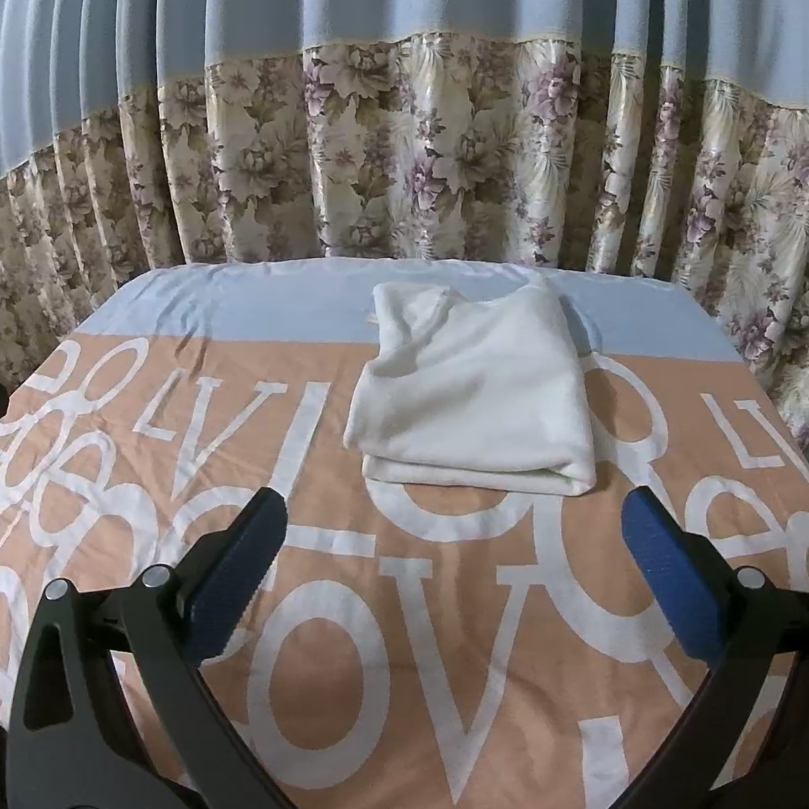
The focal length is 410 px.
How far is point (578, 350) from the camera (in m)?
0.460
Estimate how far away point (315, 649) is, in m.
0.200
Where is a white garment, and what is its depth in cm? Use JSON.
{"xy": [477, 397], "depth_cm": 33.1}
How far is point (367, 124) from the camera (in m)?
0.708
